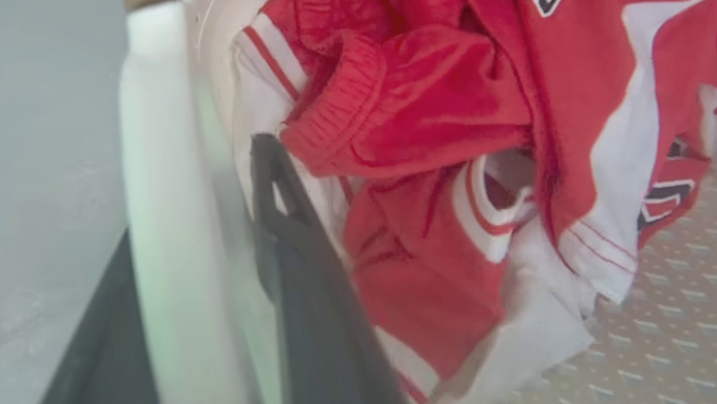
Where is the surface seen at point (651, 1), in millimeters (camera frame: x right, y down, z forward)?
(94, -65, 178)

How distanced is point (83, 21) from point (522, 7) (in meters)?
0.202

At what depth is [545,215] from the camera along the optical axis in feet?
0.603

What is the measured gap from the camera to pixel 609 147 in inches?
7.15

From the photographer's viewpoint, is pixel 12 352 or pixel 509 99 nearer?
pixel 509 99

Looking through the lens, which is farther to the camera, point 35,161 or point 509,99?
point 35,161

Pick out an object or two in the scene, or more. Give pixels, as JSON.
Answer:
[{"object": "laundry basket", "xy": [160, 196]}]

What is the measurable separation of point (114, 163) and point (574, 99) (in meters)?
0.199

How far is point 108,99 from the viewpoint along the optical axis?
23.6cm

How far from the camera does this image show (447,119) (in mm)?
165

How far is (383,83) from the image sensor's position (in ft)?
0.509

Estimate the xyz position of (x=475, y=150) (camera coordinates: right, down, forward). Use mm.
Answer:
(36, -17, 171)

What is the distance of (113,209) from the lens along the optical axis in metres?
0.242

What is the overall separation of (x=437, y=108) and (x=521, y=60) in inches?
1.28

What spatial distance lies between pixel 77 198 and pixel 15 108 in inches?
2.19

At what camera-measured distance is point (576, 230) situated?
0.183 meters

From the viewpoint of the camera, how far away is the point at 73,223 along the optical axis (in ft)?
0.772
